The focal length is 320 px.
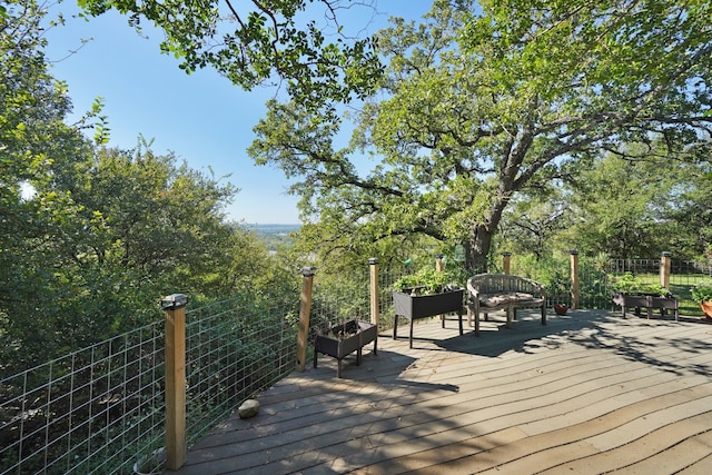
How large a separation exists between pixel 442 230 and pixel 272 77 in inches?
207

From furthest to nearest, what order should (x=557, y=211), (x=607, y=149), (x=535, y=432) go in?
(x=557, y=211) > (x=607, y=149) > (x=535, y=432)

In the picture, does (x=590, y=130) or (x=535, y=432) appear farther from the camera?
(x=590, y=130)

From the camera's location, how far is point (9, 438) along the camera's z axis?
3.78 meters

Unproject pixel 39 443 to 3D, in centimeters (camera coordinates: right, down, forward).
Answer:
(-370, 241, 379)

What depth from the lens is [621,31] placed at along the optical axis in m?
4.43

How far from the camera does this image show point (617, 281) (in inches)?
214

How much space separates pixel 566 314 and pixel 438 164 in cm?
476

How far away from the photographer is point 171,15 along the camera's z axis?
340 cm

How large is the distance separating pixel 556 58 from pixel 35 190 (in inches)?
321

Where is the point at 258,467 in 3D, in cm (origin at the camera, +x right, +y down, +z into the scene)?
(-58, 137, 193)

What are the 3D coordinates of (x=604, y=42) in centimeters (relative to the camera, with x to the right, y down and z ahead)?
(337, -264, 439)

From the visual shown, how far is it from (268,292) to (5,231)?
9.80 feet

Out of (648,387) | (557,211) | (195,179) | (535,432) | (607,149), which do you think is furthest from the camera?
(557,211)

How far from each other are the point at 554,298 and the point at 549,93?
13.6 feet

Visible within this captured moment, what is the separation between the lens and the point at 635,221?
47.9 ft

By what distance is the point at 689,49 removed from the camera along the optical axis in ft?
15.1

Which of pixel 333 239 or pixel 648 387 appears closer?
pixel 648 387

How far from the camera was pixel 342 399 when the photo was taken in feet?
8.96

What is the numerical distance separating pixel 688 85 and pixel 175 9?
8.42 metres

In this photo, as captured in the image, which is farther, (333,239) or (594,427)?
(333,239)

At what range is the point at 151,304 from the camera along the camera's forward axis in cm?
499

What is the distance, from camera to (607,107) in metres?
5.79
